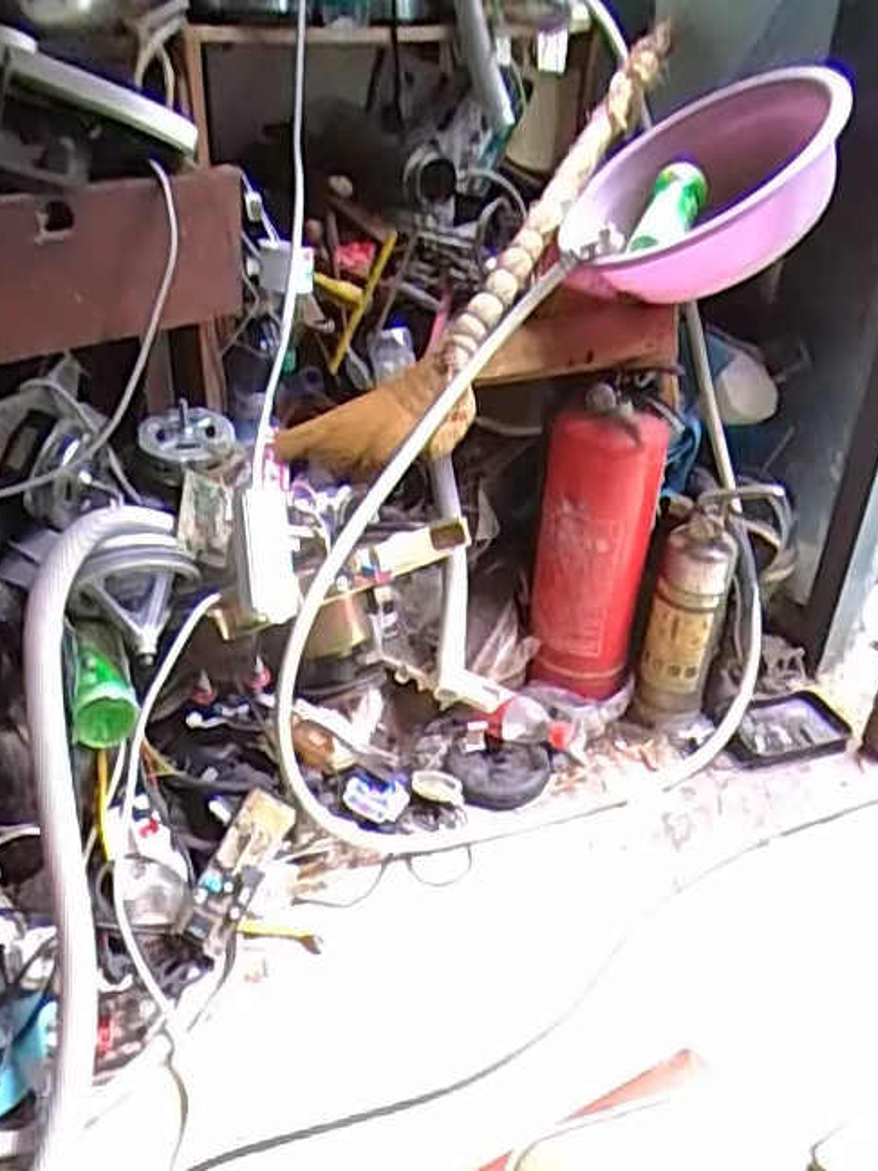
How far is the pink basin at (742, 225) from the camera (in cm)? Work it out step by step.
Edges: (557, 247), (854, 100)
True size: about 41.1 cm
Apparent size = sqrt((854 - 557)^2 + (247 - 100)^2) = 331 px
Focal length: about 1010 px
Depth = focal length * true size / apparent size = 1010 * 41.1 / 331 = 125.4 cm
